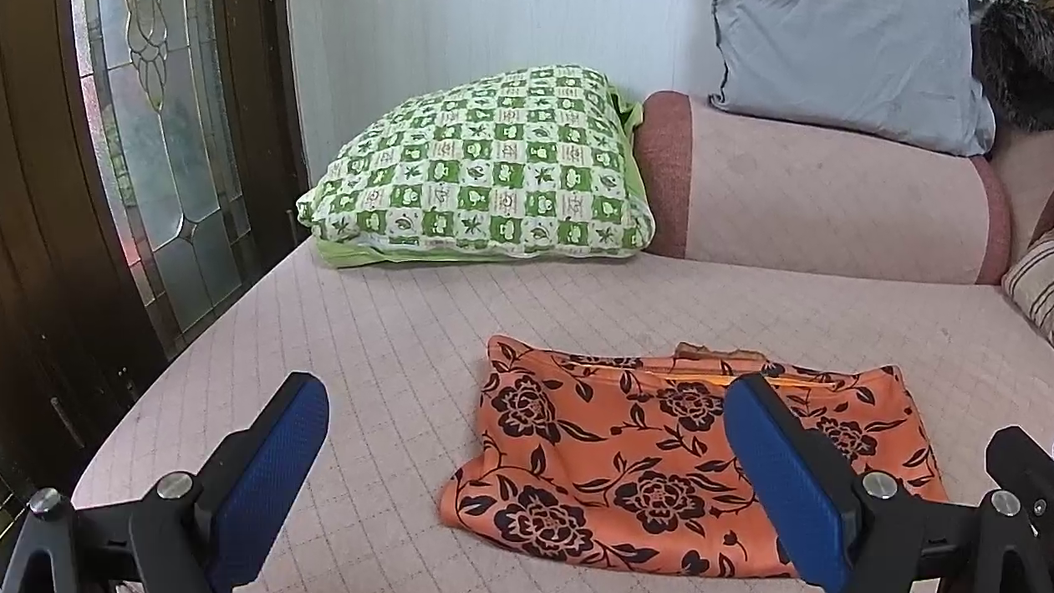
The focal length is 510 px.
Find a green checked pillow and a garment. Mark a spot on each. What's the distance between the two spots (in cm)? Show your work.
Green checked pillow: at (517, 163), depth ≈ 72.2 cm
Garment: at (606, 462), depth ≈ 41.1 cm
Difference in the image plane ≈ 30.8 cm
Depth difference = 72.2 − 41.1 = 31.1 cm
Distance = √(difference in the image plane² + depth difference²) = √(30.8² + 31.1²) = 43.8 cm
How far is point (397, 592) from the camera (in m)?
0.31
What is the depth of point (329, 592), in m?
0.30
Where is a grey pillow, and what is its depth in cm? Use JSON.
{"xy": [833, 38], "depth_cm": 76.9}
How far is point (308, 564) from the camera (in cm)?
32.4
